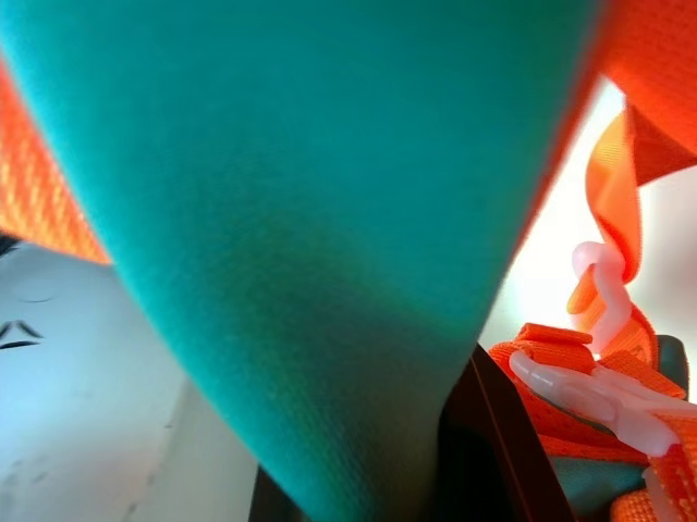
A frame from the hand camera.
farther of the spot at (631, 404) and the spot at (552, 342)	the spot at (552, 342)
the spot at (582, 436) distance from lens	4 inches
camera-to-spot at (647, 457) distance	3 inches
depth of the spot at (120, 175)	2 inches
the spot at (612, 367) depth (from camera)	5 inches
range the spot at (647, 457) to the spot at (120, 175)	4 inches
